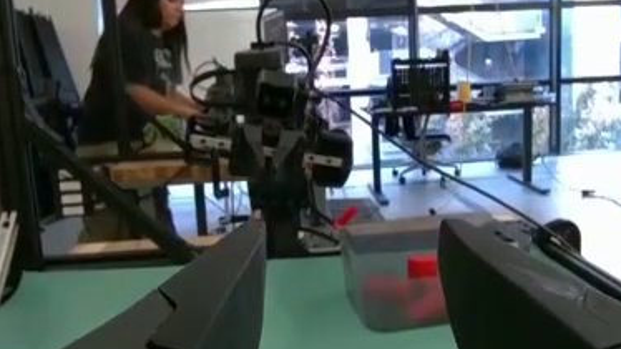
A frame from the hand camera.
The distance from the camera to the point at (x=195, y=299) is 7.2 cm.
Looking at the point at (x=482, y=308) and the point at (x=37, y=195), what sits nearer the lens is the point at (x=482, y=308).
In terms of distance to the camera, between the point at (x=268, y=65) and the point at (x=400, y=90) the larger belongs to the point at (x=400, y=90).
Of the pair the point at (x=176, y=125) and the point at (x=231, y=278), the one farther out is the point at (x=176, y=125).
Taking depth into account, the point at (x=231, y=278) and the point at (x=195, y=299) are 0.8 cm apart.
